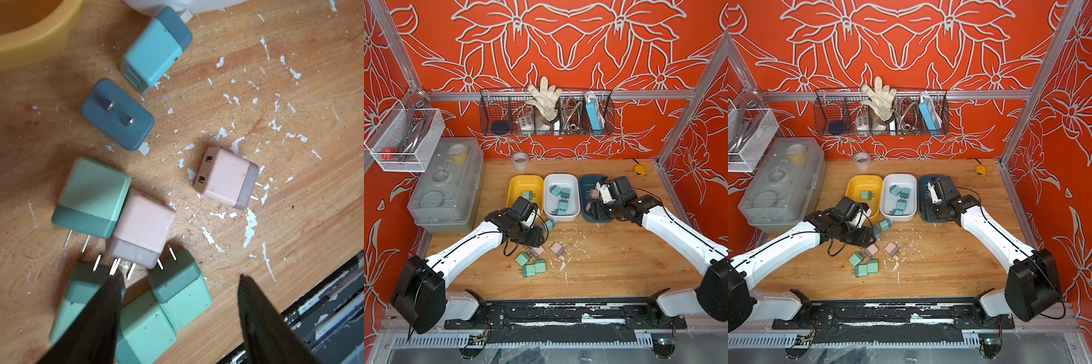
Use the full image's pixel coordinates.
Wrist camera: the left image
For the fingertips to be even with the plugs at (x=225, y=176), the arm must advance 9.6 cm.
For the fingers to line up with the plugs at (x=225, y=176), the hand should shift 4.0 cm right.
